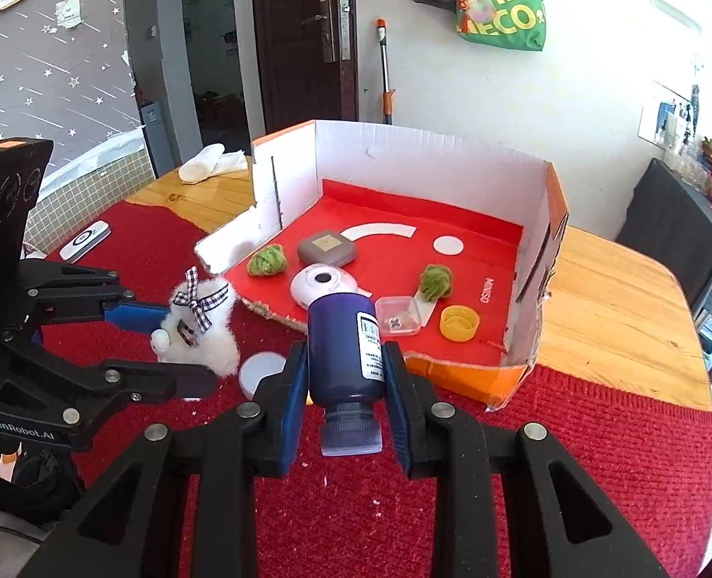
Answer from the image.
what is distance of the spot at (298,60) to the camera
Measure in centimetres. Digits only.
96.5
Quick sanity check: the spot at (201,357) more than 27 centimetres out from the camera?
no
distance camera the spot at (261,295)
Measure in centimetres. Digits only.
26.5
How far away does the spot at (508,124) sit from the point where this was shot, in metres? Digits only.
1.011
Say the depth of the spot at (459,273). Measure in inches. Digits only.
11.4
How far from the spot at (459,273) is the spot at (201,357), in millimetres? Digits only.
240
